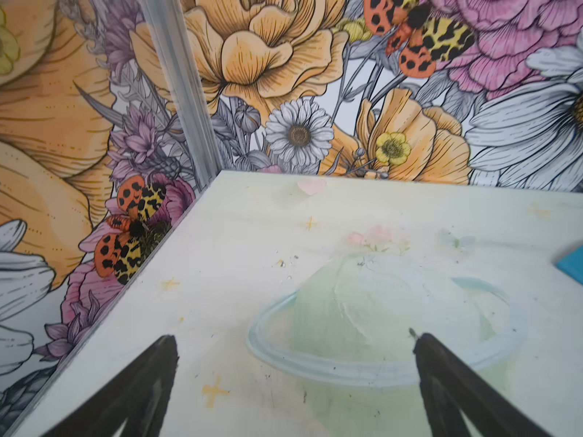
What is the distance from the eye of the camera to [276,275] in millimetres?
302

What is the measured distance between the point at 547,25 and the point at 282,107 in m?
0.361

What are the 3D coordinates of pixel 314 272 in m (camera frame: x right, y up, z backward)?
(0.028, -0.061, -0.301)

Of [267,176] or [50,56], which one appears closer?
[50,56]

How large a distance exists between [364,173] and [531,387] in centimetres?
34.4

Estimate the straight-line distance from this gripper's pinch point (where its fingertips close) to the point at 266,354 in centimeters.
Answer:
16.3

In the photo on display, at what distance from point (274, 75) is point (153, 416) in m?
0.424

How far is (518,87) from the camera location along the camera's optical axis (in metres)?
0.330

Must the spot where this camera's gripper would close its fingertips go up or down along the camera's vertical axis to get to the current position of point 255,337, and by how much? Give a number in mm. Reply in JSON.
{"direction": "down", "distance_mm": 63}

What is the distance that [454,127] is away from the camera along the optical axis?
38.0 cm

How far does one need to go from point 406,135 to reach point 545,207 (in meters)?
0.219

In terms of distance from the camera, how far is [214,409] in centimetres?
21.2

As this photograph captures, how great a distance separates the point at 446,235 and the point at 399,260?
82mm

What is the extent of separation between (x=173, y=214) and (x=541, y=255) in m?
0.541

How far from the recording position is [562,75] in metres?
0.311

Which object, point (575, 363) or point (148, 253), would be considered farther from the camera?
point (148, 253)

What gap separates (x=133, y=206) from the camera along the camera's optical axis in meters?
0.366

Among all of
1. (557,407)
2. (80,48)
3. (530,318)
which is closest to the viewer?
(557,407)

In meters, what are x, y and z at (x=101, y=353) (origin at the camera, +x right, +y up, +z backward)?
(-0.189, -0.125, -0.253)

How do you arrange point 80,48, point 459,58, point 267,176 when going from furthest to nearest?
1. point 267,176
2. point 459,58
3. point 80,48

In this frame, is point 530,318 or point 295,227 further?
point 295,227

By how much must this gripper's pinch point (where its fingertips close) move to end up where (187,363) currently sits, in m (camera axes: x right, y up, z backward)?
(-0.100, -0.081, -0.144)

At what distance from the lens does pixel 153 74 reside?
0.375 metres

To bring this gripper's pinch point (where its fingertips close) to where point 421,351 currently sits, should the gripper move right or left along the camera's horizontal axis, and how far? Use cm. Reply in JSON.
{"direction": "right", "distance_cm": 4.8}

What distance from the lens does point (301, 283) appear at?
0.956 ft

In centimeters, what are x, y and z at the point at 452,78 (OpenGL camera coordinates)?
(23.3, 18.9, -34.3)

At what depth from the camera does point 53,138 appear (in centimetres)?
26.0
